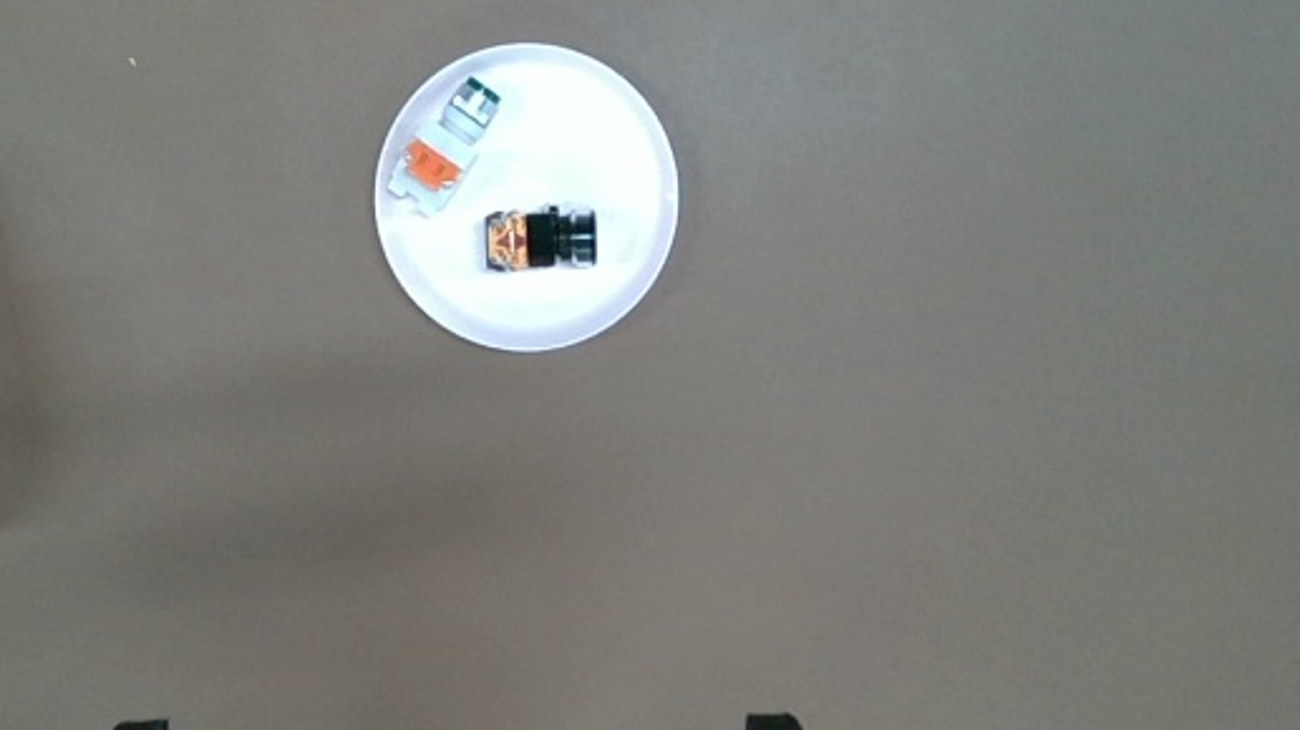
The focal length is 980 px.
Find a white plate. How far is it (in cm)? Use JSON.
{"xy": [575, 139], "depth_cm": 59.4}
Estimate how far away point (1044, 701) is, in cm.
65.8
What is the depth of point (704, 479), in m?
0.64
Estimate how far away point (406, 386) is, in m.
0.63
